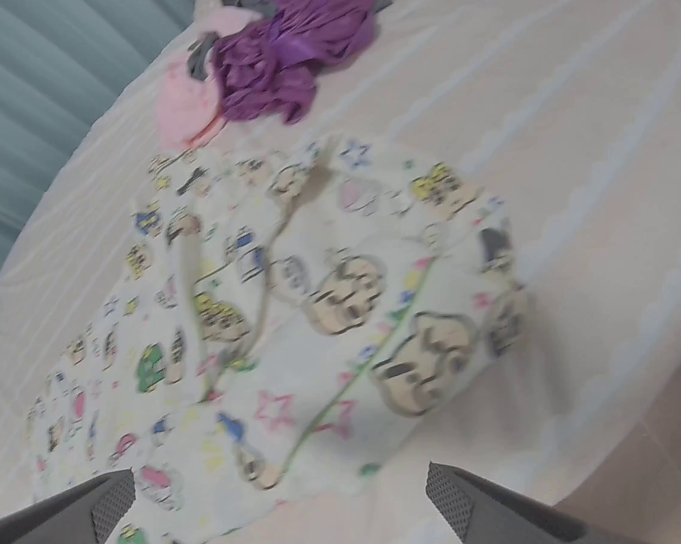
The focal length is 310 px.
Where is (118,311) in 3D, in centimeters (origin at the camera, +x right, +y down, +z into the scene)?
(-26.4, 4.1, 31.1)

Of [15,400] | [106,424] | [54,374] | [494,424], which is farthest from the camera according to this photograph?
[15,400]

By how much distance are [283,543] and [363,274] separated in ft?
0.57

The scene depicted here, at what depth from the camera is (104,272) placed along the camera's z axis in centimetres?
36.9

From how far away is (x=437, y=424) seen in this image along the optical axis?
0.16 metres

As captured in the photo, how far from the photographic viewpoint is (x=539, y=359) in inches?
6.13

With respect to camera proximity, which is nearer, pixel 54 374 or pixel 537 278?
pixel 537 278

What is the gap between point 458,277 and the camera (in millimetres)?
167

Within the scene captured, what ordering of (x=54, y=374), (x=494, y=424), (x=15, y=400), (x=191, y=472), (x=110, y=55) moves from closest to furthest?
(x=494, y=424), (x=191, y=472), (x=54, y=374), (x=15, y=400), (x=110, y=55)

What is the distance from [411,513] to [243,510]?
0.344 feet

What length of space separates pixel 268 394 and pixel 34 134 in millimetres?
1640

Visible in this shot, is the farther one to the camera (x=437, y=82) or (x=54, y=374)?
(x=54, y=374)

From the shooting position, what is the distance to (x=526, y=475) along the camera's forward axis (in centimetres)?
13.4

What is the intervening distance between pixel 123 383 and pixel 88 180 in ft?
2.06

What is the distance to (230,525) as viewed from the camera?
15.6 cm

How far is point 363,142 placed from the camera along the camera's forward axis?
24.0 cm

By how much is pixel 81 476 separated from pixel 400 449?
13.85 inches

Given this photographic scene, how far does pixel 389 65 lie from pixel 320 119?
102 mm

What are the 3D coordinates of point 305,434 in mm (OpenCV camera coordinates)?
(-17, 89, 157)

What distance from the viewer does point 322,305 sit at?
0.18m

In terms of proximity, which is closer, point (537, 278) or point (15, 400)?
point (537, 278)

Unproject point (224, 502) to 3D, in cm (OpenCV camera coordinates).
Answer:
(-7.0, 14.9, 15.7)

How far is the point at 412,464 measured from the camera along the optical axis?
152mm
